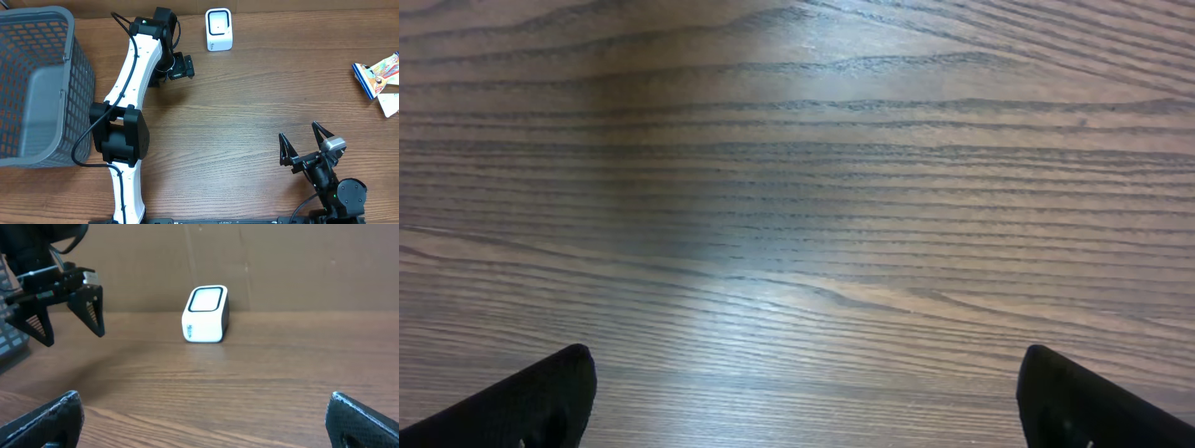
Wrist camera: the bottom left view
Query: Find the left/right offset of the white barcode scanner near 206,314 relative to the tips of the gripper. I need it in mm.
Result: right 4 millimeters
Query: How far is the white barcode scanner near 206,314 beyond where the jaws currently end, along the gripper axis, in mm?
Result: 411 millimeters
